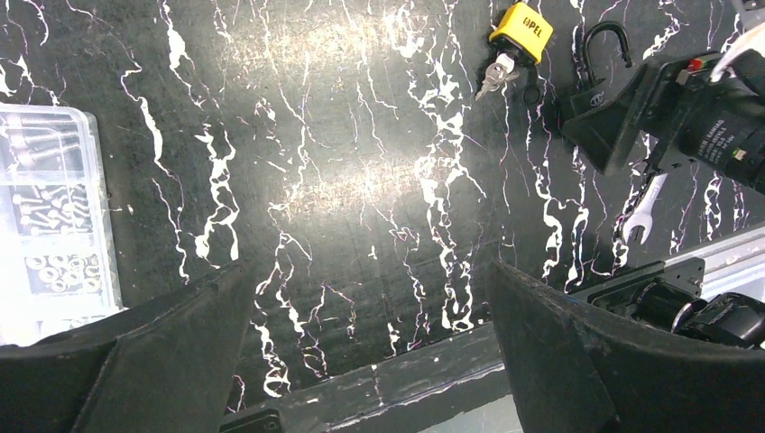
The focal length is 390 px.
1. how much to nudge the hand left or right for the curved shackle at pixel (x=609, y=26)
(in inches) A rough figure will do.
Roughly 9 in right.
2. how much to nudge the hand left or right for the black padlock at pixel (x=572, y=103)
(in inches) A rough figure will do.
Roughly 8 in right.
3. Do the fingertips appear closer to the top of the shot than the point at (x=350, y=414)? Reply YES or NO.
YES.
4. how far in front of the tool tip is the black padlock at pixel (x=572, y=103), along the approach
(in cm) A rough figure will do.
Approx. 26 cm.
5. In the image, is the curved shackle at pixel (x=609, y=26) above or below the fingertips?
In the image, the curved shackle at pixel (x=609, y=26) is above the fingertips.
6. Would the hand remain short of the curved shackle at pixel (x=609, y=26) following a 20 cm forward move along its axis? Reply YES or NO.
YES
